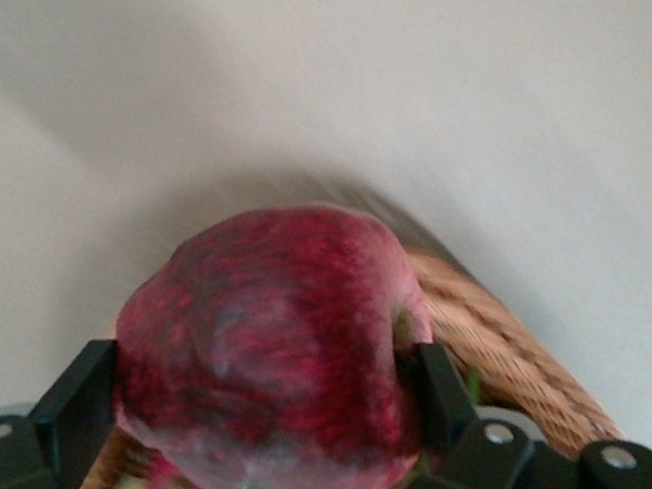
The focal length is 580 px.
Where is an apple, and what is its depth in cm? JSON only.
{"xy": [262, 340], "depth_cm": 11.8}
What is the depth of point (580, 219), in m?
0.331
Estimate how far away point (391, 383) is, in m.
0.126
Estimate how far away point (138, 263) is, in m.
0.313
